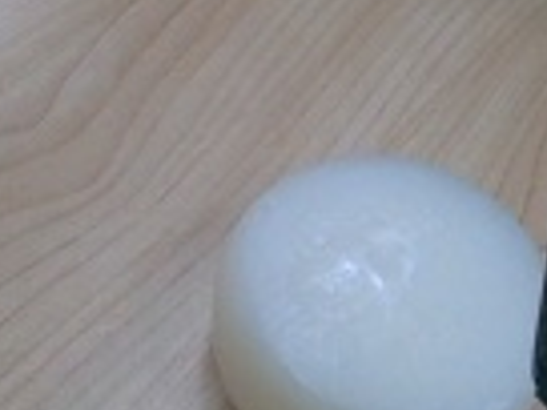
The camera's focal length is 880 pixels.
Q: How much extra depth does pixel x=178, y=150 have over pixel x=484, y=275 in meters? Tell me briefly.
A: Something like 0.055 metres.
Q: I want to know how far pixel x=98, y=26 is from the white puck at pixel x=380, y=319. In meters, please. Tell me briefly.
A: About 0.133 metres, straight-line.
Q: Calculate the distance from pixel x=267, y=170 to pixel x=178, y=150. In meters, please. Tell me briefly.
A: Around 0.023 metres, point to point.
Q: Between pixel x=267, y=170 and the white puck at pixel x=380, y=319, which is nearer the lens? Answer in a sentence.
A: That's the white puck at pixel x=380, y=319.
